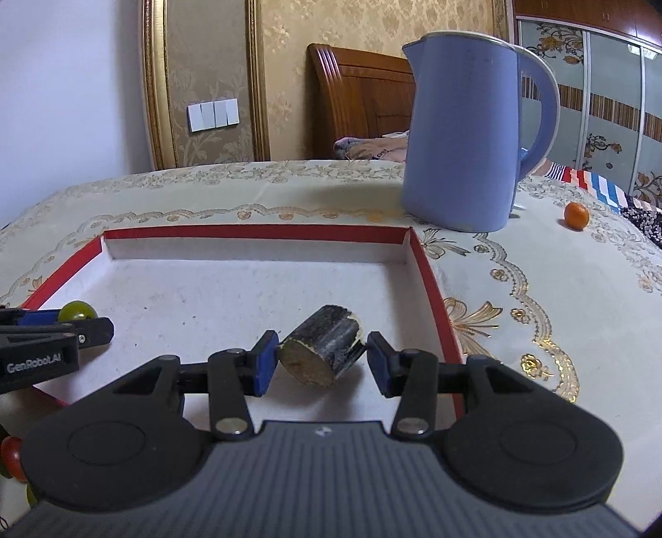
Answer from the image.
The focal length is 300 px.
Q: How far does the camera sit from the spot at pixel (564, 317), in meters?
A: 0.195
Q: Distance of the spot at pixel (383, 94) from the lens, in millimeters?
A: 1234
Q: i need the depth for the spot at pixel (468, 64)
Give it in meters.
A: 0.250
